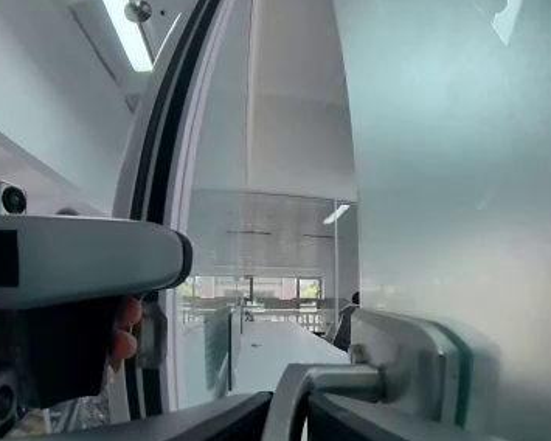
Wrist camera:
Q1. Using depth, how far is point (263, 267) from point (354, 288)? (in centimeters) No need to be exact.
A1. Estimated: 135 cm.

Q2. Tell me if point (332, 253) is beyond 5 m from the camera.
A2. No

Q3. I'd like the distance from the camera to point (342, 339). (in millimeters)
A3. Point (342, 339) sits about 2389 mm away.

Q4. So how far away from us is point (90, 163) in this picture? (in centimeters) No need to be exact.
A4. The camera is 274 cm from point (90, 163).

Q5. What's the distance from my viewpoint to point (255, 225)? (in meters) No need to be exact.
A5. It's roughly 3.27 m from the lens.

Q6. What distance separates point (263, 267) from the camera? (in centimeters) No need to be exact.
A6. About 318 cm.

